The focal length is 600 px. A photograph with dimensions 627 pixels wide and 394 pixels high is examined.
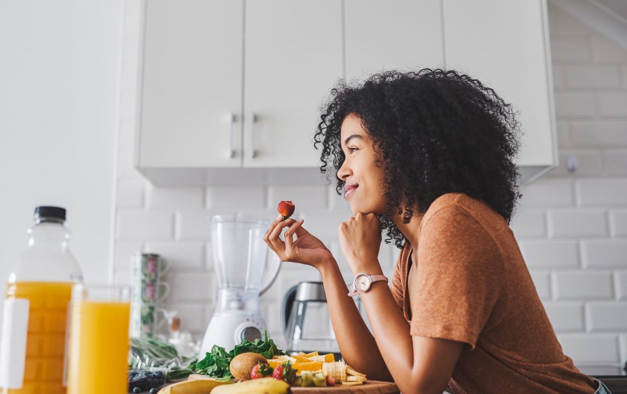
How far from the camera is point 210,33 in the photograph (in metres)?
2.20

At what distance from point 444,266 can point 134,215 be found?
5.66ft

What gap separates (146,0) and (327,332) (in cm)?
143

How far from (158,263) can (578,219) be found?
168 centimetres

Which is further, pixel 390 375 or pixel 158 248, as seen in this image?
pixel 158 248

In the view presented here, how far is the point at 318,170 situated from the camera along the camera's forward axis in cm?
221

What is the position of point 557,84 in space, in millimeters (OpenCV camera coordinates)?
(1010, -465, 2483)

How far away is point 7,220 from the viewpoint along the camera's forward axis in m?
2.37

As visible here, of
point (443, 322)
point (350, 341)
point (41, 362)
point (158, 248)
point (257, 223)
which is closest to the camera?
point (41, 362)

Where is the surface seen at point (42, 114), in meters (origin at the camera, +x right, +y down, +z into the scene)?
(-1.11, -0.34, 2.45)

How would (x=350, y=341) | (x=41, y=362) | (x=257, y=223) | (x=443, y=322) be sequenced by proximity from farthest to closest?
(x=257, y=223)
(x=350, y=341)
(x=443, y=322)
(x=41, y=362)

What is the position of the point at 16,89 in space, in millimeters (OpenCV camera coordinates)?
(-1222, -441, 2457)

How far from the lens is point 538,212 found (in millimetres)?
2442

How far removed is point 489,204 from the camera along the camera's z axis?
48.7 inches

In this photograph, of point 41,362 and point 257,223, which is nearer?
point 41,362

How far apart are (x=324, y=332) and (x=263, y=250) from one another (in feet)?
1.78

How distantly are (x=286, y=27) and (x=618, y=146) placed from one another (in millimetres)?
1442

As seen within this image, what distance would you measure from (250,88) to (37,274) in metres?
1.52

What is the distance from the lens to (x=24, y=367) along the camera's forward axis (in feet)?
2.27

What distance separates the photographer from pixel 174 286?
2.37 meters

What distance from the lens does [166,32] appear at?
2.19m

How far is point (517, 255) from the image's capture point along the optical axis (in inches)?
41.7

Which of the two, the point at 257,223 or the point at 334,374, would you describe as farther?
the point at 257,223
